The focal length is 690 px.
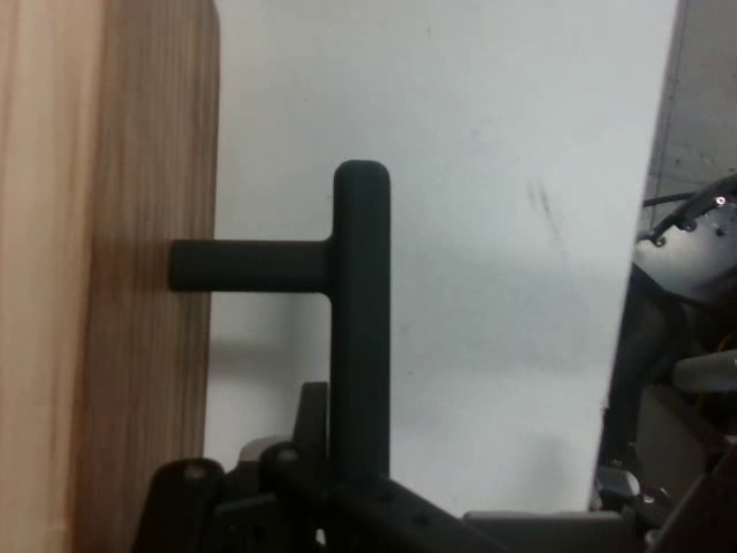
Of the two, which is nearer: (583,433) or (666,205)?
(583,433)

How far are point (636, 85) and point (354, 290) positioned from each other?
0.556 feet

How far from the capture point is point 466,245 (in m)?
0.248

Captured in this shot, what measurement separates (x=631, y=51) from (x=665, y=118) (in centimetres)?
66.9

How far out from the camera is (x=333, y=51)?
25.8 cm

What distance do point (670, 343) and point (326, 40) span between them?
54.4cm

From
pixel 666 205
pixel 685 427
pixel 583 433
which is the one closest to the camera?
pixel 685 427

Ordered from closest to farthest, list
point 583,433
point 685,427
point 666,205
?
point 685,427
point 583,433
point 666,205

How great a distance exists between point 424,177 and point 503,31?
64mm

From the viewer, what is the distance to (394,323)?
0.244m

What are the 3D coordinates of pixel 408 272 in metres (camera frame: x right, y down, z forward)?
(0.014, -0.001, 0.246)

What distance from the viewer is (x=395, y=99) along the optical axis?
25.6 centimetres

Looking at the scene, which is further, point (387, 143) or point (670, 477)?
point (387, 143)

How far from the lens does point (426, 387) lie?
241mm

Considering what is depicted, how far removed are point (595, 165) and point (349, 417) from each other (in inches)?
6.35

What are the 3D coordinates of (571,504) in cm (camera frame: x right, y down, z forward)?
(6.8, 7.7, 23.6)

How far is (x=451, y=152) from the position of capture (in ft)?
0.831

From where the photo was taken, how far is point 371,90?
0.840ft

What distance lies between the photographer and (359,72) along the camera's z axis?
10.12 inches

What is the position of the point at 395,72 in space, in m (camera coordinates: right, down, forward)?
(0.010, -0.075, 0.257)

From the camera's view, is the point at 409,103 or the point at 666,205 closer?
the point at 409,103

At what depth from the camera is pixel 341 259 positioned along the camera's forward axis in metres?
0.145

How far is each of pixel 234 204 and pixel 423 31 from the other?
0.095 m
